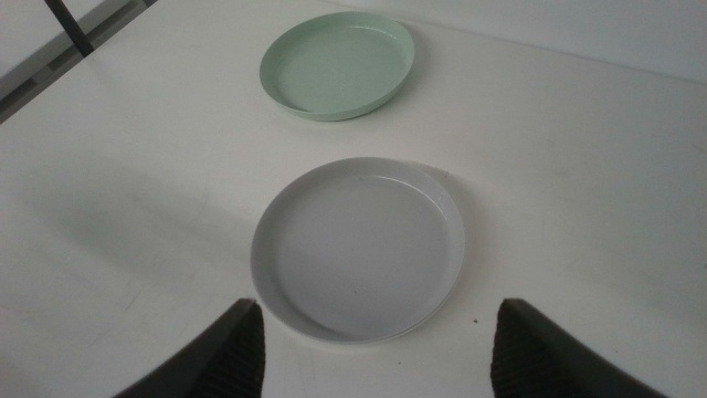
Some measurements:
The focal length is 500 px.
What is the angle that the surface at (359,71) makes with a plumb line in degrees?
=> 89
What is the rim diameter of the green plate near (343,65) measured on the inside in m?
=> 0.186
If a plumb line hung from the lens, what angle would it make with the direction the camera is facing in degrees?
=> 39
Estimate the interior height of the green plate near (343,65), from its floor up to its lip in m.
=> 0.020
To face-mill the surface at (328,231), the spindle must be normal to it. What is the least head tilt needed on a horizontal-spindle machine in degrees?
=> 88
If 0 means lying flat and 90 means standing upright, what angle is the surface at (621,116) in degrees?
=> 0
